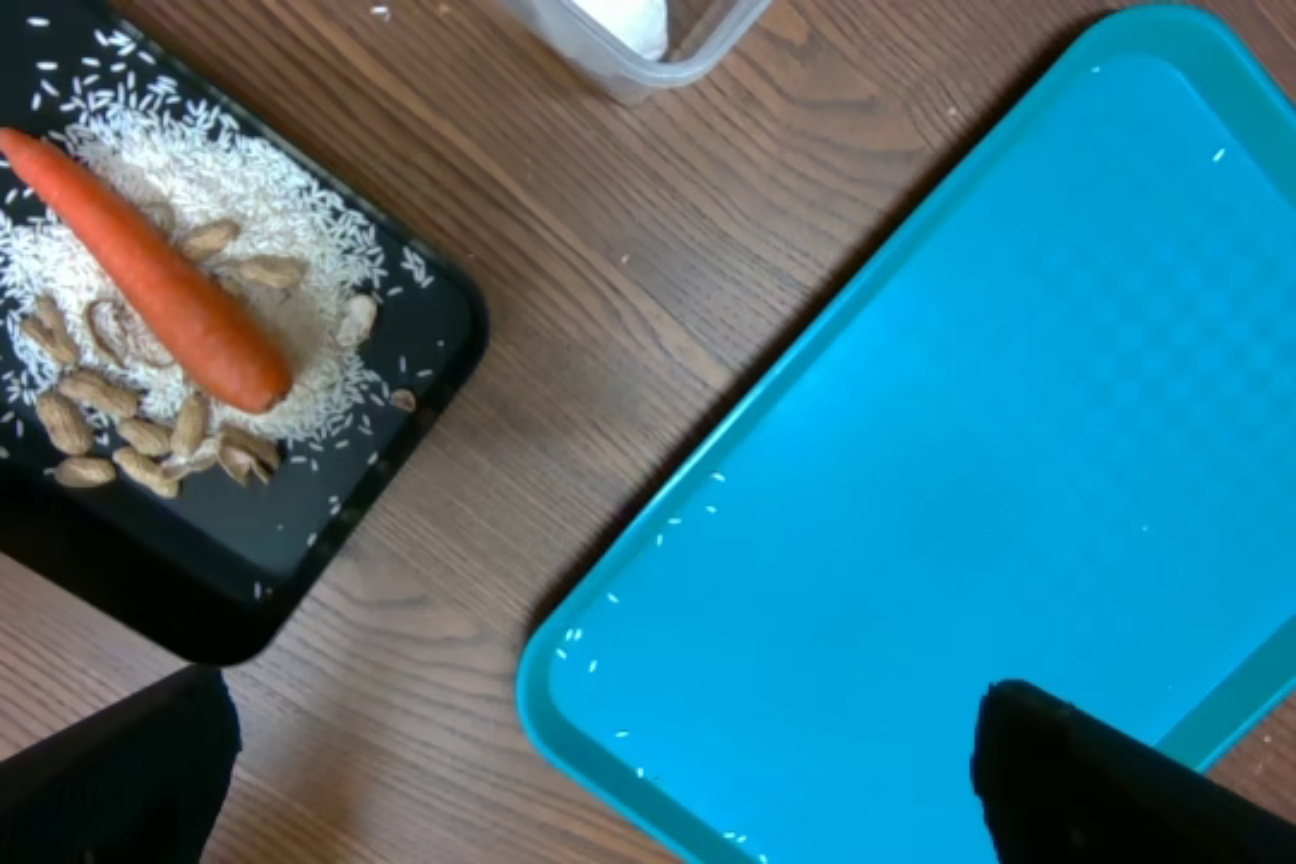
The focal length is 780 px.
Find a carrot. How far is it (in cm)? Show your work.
Position in the image: (217, 344)
Opposite edges: (26, 135), (272, 403)
Size in the image = √((272 − 26)² + (403 − 135)²) = 364 px
Physical size ≈ 13.1 cm
Depth = focal length × physical size ÷ size in the image = 780 × 13.1 ÷ 364 = 28.1 cm
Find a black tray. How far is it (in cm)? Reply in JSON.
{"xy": [198, 565], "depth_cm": 32.8}
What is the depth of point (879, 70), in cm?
31.1
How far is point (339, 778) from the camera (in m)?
0.36
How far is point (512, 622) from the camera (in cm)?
34.9
